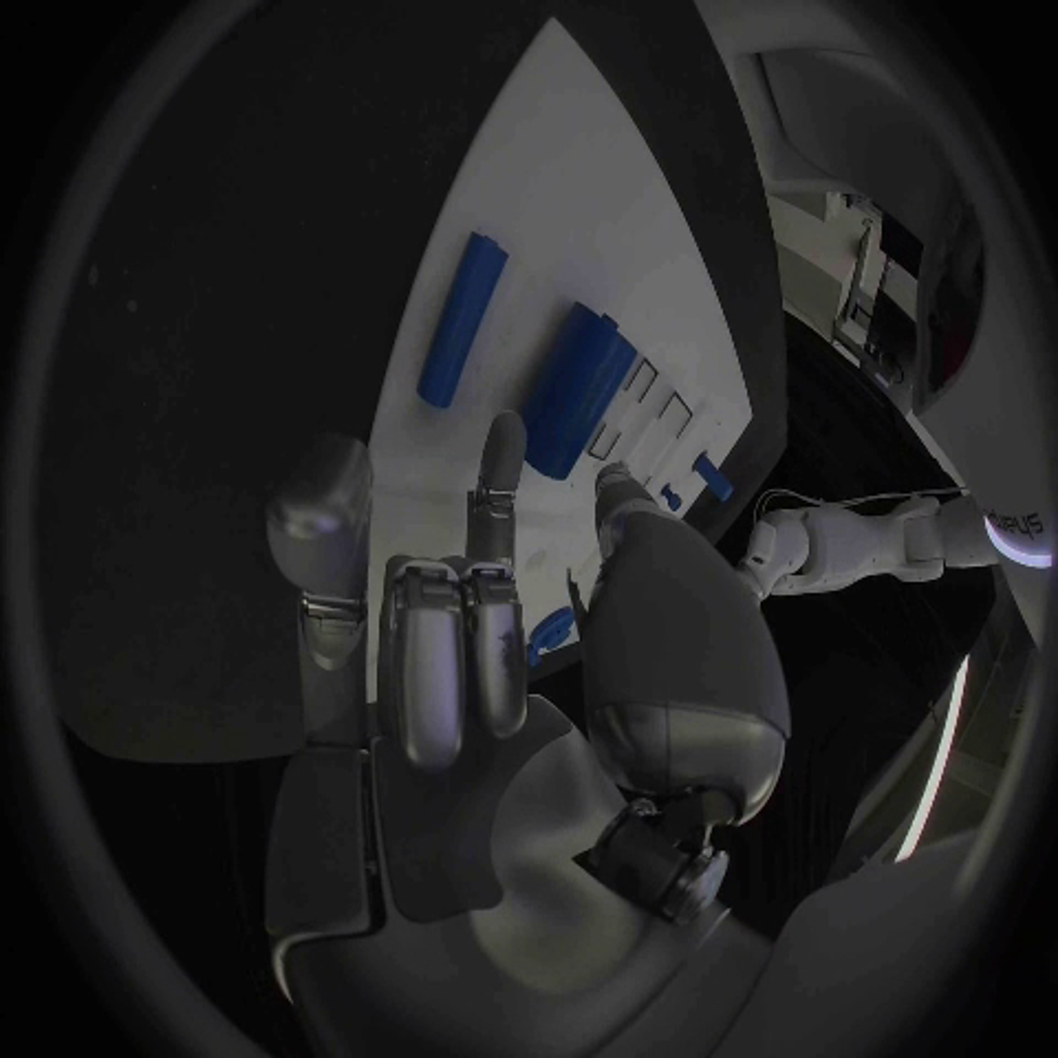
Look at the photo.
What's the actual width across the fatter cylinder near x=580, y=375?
The physical width of the fatter cylinder near x=580, y=375 comes out to 1.2 inches.
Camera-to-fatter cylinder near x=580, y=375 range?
Relative to the camera, the fatter cylinder near x=580, y=375 sits at a depth of 4.5 inches.
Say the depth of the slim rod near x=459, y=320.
From the viewpoint of this photo, the slim rod near x=459, y=320 is 3.5 inches away.
